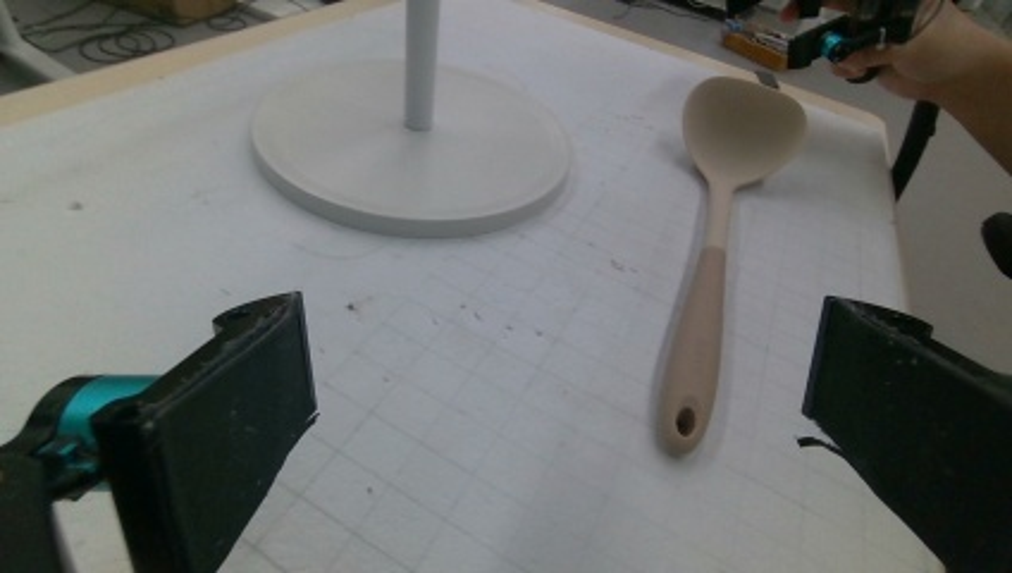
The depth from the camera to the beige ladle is 383 millimetres.
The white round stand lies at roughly 319 millimetres from the camera.
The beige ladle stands 53 millimetres high.
